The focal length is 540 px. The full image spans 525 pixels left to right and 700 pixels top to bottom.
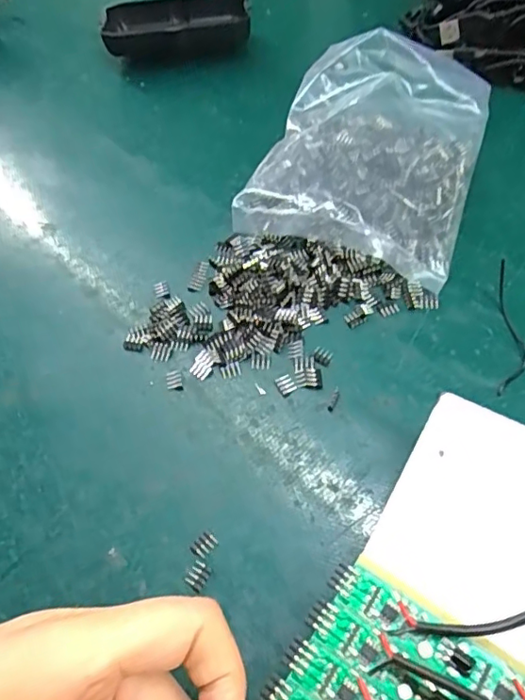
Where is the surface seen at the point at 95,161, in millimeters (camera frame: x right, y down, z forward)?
(-111, -125, 362)

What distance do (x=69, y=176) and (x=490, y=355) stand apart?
0.279 meters

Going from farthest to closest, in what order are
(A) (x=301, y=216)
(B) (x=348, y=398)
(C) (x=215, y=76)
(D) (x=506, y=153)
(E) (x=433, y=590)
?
(C) (x=215, y=76)
(D) (x=506, y=153)
(A) (x=301, y=216)
(B) (x=348, y=398)
(E) (x=433, y=590)

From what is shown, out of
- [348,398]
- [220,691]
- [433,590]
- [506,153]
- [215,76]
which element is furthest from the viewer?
[215,76]

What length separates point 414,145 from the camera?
0.331 metres

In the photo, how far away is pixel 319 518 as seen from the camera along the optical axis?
0.229m

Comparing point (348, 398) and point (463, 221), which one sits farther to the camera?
point (463, 221)

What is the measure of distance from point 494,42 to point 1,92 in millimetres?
355

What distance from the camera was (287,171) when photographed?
12.63 inches

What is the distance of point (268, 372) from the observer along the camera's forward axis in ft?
0.879

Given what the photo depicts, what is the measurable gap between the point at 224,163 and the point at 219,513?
225 mm

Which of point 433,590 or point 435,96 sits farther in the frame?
point 435,96

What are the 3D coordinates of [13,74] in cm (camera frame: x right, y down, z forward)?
(-19.4, -21.5, 42.5)

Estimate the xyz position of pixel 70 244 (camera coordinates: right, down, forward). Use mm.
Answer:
(-115, -63, 324)

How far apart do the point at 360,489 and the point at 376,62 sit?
0.279m

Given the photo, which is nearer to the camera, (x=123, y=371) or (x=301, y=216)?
(x=123, y=371)

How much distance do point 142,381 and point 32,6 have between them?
40.5 cm

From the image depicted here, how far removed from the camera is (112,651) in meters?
0.145

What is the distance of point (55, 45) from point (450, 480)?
45.4cm

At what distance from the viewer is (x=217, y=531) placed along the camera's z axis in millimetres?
227

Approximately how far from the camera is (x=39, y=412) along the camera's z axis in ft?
0.873

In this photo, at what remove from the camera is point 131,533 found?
231 millimetres

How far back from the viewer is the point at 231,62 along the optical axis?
0.415 meters
